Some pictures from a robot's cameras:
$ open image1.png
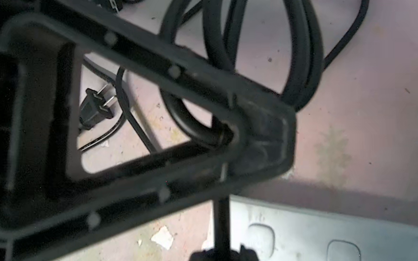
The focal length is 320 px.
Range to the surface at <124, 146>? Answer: 10.3 inches
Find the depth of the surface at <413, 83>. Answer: 7.6 inches
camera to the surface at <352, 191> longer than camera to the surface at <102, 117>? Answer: no
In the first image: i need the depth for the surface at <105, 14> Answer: 2.6 inches
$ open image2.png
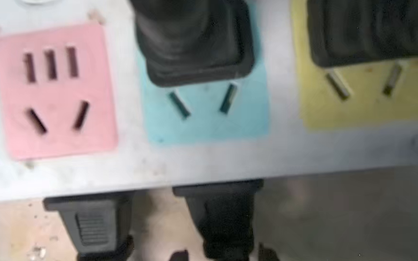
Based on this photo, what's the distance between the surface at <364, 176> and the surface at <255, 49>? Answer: 2.5 inches
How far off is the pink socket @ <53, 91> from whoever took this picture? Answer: 3.6 inches
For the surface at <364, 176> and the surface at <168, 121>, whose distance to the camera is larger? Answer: the surface at <364, 176>
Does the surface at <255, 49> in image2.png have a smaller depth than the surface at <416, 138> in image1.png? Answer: yes
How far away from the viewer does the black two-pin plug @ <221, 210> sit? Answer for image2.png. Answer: 4.0 inches
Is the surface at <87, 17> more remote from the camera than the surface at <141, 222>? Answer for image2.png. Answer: no
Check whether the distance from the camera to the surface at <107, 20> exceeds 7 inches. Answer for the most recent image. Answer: no
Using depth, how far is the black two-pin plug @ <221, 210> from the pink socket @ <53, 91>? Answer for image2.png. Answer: 2.3 inches
